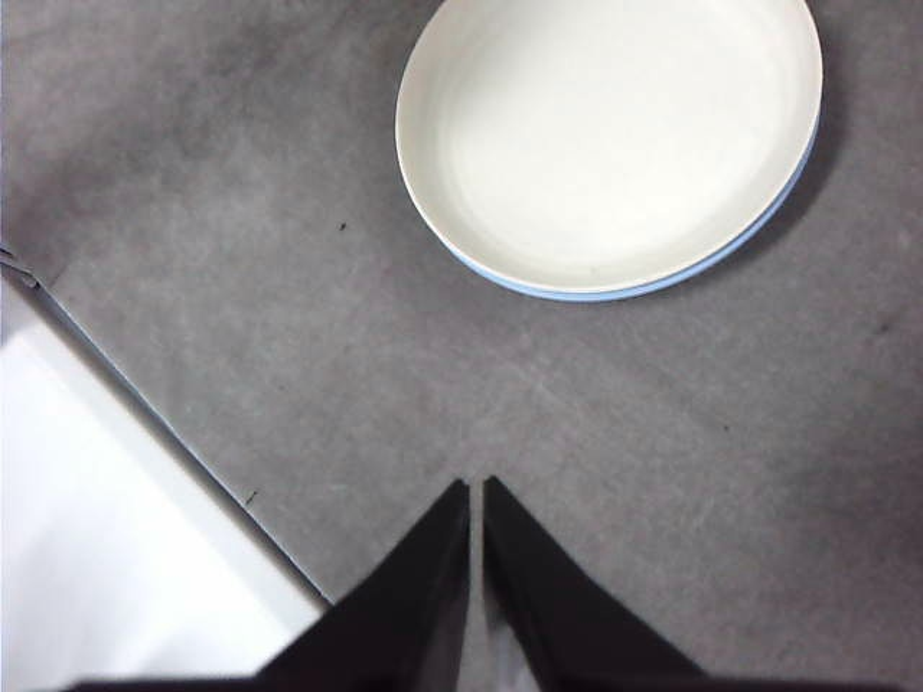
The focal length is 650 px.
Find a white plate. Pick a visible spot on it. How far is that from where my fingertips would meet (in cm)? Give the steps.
Where the fingertips would meet: pixel (478, 500), depth ≈ 12.3 cm
White plate: pixel (594, 147), depth ≈ 33.6 cm
Forward = object depth − fingertip depth = 33.6 − 12.3 = 21.3 cm
Right of the fingertips ≈ 6.2 cm
Down from the fingertips ≈ -13.1 cm
Total distance = √(forward² + right² + down²) = √(21.3² + 6.2² + (-13.1)²) = 25.8 cm
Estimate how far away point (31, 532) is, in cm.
37.7
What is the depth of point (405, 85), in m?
0.355
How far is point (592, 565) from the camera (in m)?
0.286
